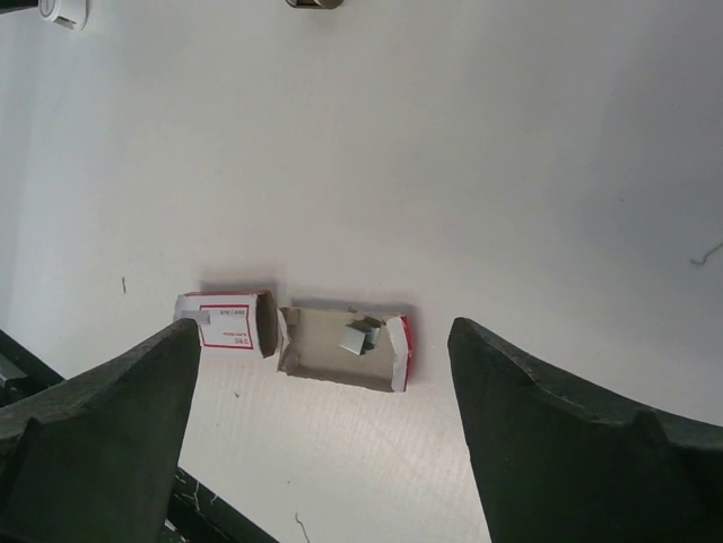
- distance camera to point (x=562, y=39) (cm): 21.2
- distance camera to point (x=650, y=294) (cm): 19.4
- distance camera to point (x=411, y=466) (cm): 24.1
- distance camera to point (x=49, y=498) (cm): 6.5
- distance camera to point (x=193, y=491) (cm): 31.7
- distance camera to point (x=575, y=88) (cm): 20.9
